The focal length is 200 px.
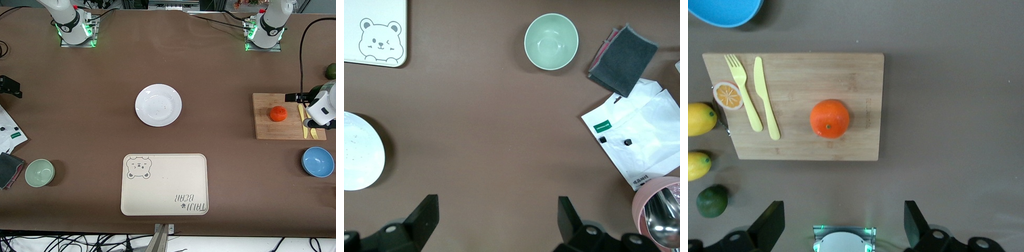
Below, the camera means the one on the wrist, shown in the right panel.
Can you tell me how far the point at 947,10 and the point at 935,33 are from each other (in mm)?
39

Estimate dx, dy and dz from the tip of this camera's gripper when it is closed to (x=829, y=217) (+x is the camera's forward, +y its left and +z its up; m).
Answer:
(0.433, 0.071, -0.201)

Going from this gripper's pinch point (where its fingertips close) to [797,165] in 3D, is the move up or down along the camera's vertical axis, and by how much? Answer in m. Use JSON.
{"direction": "down", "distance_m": 0.029}

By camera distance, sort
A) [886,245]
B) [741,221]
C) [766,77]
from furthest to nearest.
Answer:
[886,245], [741,221], [766,77]

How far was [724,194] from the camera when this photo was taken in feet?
1.743

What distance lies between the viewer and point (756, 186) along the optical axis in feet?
1.766

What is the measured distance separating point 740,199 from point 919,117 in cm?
52.5

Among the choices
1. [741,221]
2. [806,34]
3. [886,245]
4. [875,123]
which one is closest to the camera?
[806,34]

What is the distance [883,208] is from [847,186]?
5.19 inches

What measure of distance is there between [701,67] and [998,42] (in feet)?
1.824

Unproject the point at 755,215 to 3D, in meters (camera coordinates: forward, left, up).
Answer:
(0.597, 0.302, -0.260)

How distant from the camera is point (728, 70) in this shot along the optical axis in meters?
0.378

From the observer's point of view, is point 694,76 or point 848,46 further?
point 694,76

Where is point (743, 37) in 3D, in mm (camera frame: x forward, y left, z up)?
(362, 205, 162)

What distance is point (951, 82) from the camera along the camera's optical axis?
1.313ft

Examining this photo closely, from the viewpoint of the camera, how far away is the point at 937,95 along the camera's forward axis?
0.414 metres

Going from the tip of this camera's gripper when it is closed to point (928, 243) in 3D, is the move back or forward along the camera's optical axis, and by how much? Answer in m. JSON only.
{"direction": "back", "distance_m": 0.068}

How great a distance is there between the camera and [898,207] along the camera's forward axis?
1.882 feet

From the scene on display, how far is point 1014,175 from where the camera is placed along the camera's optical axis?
516mm

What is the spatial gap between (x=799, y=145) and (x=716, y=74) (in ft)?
0.692

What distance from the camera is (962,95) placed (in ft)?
1.357

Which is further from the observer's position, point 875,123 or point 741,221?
point 741,221

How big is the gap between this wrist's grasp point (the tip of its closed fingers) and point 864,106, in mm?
276

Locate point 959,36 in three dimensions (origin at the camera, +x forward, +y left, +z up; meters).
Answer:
(0.360, -0.181, 0.164)

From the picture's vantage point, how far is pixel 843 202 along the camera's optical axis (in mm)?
565

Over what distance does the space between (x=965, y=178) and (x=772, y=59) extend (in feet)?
1.725

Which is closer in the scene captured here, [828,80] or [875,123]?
[828,80]
